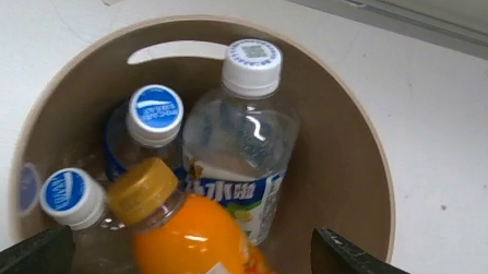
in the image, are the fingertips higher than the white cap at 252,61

No.

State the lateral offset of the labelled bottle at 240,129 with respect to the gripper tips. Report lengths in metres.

Right by 0.025 m.

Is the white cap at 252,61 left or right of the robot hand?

Right.

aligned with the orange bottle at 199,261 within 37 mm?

No.

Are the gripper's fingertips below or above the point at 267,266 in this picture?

Above.

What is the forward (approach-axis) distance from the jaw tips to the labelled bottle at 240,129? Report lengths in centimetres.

9.5 cm.

